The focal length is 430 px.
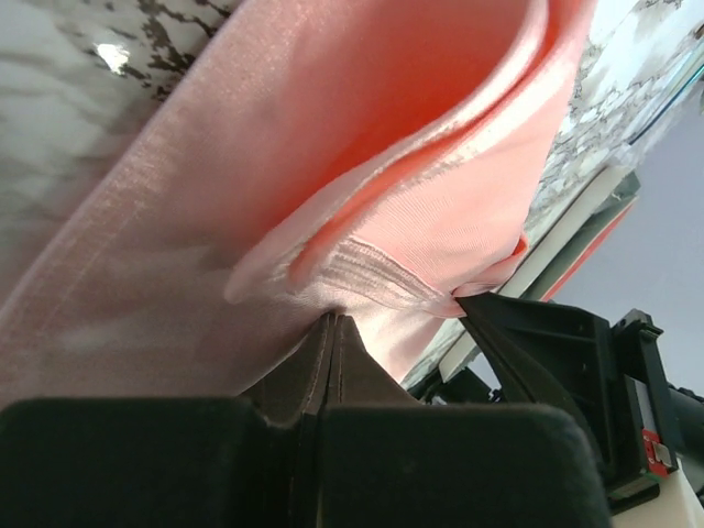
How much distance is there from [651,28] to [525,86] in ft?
0.52

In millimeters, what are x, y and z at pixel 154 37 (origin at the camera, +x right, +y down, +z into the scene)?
(-24, -28, 51)

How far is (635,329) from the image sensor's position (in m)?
0.23

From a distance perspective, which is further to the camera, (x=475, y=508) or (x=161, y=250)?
(x=161, y=250)

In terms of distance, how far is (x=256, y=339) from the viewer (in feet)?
0.38

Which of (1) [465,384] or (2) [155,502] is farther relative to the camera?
(1) [465,384]

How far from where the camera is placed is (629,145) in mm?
417

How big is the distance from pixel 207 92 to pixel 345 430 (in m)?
0.05

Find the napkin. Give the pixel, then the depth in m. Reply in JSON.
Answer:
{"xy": [330, 165], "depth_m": 0.088}

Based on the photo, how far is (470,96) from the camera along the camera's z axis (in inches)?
3.58

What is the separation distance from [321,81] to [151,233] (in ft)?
0.12

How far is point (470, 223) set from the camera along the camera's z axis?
15.7 centimetres

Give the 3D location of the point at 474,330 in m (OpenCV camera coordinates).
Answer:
(0.071, 0.037, 0.257)

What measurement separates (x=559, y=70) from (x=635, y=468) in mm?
164

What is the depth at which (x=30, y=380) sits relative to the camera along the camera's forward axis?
0.231ft

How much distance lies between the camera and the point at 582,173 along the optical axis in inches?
13.20

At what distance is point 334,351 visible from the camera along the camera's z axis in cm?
10.5
